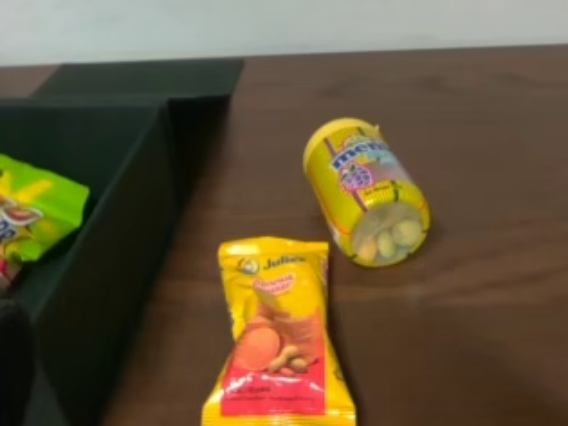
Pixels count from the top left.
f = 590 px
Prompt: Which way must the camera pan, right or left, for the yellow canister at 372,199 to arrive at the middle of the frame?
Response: Right

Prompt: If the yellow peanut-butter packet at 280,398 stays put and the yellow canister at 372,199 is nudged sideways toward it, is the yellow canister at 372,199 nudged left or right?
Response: Left

